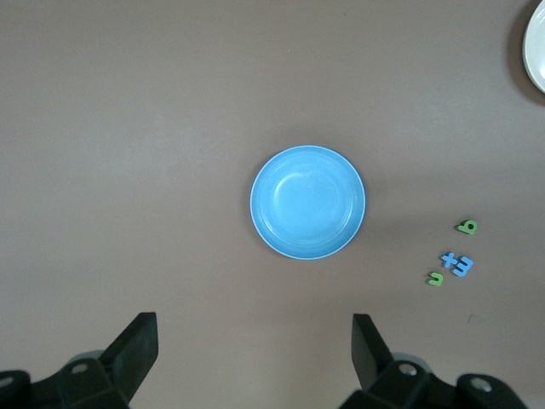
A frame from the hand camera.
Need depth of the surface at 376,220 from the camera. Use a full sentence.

The distance from the camera to the surface at 376,220 is 23.7in.

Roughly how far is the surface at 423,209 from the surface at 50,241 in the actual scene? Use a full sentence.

In the real scene, the surface at 423,209 and the surface at 50,241 are separated by 27.2in, point to point.

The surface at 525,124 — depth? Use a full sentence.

The surface at 525,124 has a depth from the camera of 22.9in.

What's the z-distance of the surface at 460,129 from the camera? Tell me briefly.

The surface at 460,129 is at a depth of 23.0in.

